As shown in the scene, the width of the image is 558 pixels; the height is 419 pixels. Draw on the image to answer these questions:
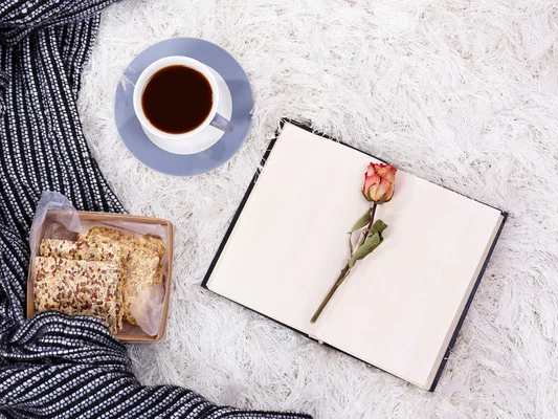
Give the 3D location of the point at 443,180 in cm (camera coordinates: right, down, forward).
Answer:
(25, -4, 86)

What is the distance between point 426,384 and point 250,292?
0.98 feet

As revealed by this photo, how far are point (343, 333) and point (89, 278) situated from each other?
381 millimetres

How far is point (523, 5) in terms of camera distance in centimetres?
86

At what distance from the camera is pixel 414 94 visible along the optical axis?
0.86 metres

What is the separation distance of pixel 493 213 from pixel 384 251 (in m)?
0.17

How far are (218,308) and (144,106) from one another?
1.07 feet

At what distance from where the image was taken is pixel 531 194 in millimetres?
859

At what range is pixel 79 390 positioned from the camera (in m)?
0.77

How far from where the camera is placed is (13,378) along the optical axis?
2.49 ft

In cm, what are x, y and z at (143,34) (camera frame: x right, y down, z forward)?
(-21, -28, 87)

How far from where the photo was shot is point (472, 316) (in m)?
0.86

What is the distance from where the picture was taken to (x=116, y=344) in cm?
80

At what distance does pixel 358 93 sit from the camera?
34.0 inches

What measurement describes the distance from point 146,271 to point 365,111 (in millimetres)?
412

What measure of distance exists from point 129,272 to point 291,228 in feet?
0.82

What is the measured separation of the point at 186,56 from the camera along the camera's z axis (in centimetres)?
84

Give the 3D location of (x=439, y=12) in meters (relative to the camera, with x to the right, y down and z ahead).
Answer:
(0.25, -0.30, 0.86)
